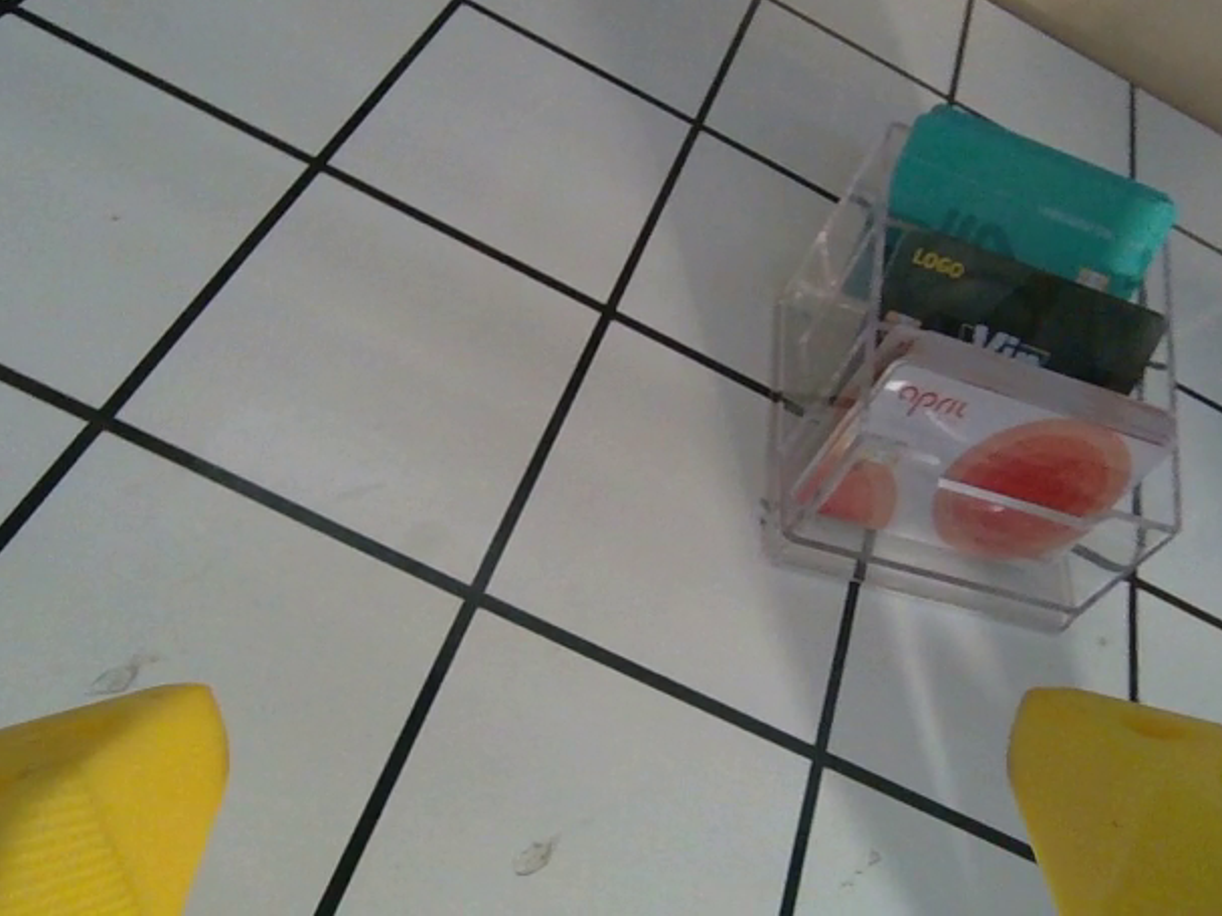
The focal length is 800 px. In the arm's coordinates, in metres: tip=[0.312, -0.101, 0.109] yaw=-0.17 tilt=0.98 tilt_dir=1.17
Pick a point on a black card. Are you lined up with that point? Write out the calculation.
Black card: at (967, 292)
Going straight down, the gripper lands at: (464, 786)
Offset right in the image ≈ 0.120 m
Offset up in the image ≈ 0.126 m
Image right, in the arm's axes = (cos(yaw), sin(yaw)) = (cos(-0.17), sin(-0.17)) = (0.986, -0.169)
Image up, in the arm's axes = (-sin(yaw), cos(yaw)) = (0.169, 0.986)
Move = offset right * image right + offset up * image up = 0.120 * (0.986, -0.169) + 0.126 * (0.169, 0.986) = (0.140, 0.104) m
New position = tip + move = (0.312, -0.101) + (0.140, 0.104) = (0.452, 0.003) m
Distance to move = sqrt(0.140^2 + 0.104^2) = 0.174 m
Lined up (within 0.02 m)? 0.174 >= 0.02, so no
